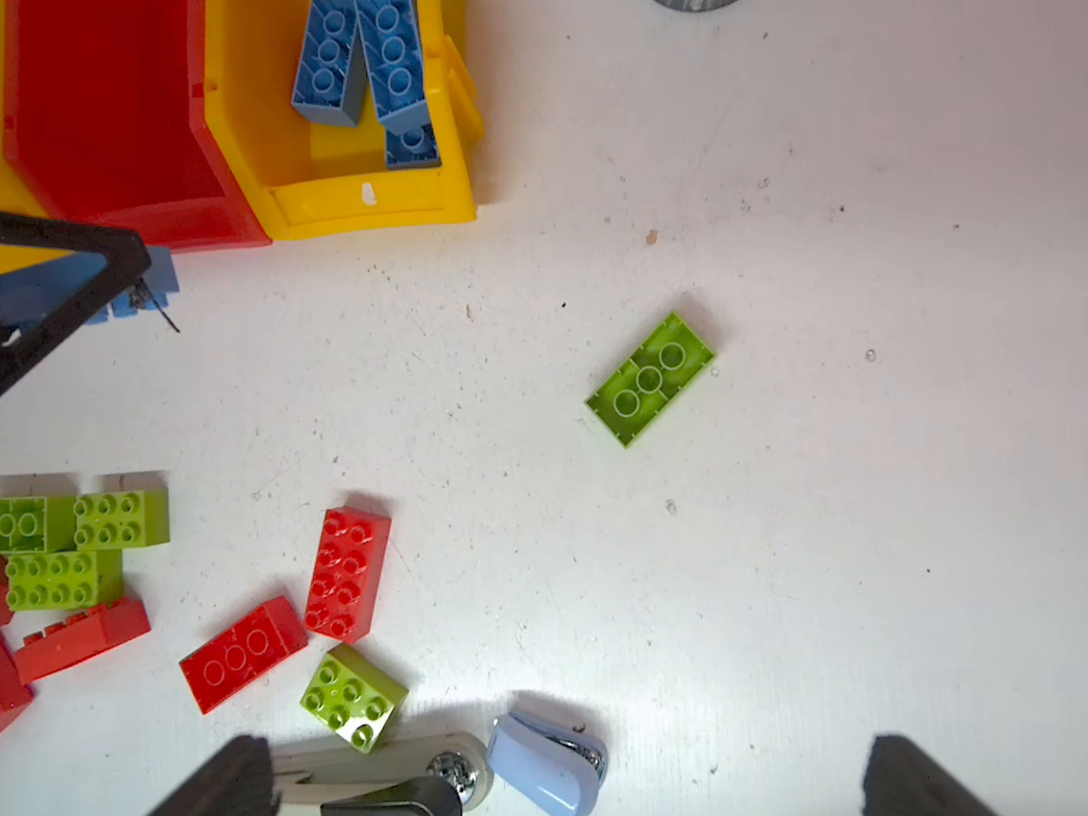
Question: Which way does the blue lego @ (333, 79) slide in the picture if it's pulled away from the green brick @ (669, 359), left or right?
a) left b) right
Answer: a)

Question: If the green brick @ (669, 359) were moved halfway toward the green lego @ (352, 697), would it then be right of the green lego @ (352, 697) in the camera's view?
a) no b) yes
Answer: b)

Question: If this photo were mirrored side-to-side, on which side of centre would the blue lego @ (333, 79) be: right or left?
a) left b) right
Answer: b)

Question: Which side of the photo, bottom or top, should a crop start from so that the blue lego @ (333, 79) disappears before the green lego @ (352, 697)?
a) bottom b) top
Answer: b)

